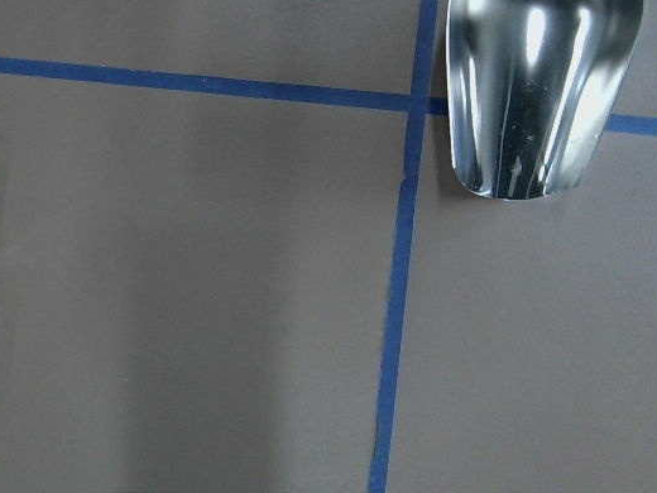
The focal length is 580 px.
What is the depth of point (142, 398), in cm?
34.2
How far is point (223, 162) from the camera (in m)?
0.344
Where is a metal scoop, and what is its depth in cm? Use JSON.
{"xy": [541, 49], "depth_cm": 30.1}
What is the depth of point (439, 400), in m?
0.330
